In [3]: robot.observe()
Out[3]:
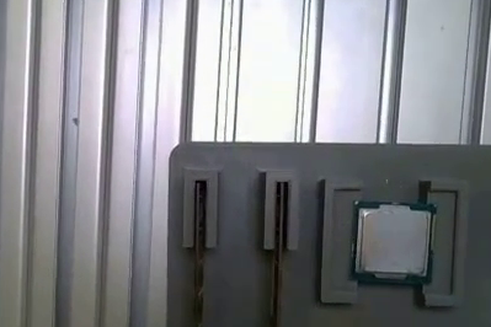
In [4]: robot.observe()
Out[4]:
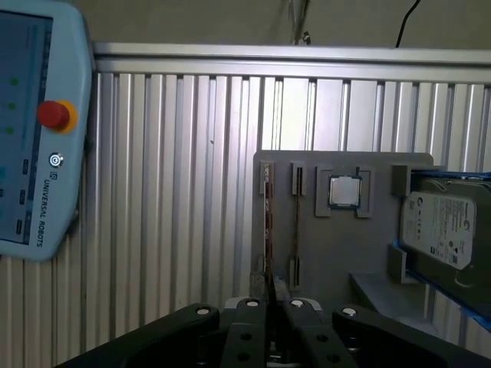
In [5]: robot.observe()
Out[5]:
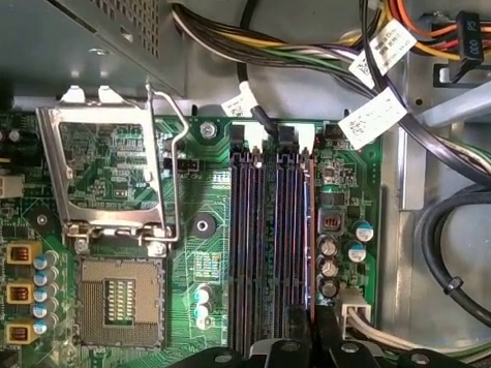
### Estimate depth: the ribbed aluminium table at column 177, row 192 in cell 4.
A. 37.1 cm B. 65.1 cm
A. 37.1 cm

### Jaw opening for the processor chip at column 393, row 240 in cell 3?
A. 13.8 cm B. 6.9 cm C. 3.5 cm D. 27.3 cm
C. 3.5 cm

